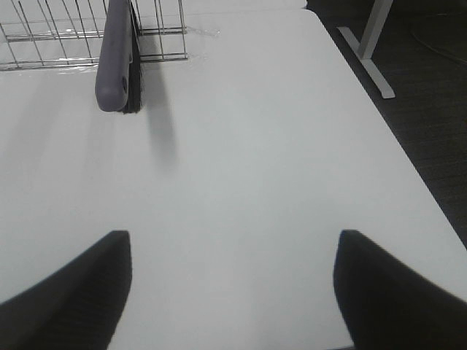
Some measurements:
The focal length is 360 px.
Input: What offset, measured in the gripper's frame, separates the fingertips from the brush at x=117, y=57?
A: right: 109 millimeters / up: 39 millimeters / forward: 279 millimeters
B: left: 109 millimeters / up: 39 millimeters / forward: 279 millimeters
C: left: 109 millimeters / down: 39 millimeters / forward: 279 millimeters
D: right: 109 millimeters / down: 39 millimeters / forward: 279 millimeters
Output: B
